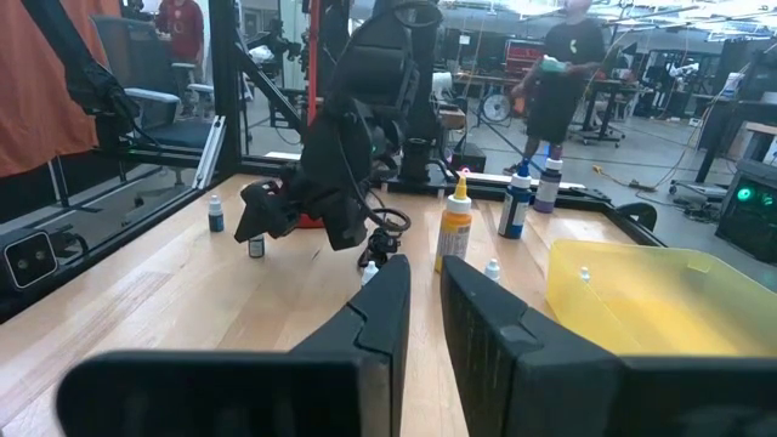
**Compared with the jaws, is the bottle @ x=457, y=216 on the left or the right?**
right

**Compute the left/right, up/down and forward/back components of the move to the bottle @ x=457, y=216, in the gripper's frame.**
right 6.7 cm, down 9.9 cm, forward 32.7 cm

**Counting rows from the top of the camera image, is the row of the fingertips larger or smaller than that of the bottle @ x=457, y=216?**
larger

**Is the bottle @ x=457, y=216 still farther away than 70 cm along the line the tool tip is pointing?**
nope

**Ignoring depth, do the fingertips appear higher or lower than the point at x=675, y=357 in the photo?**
higher

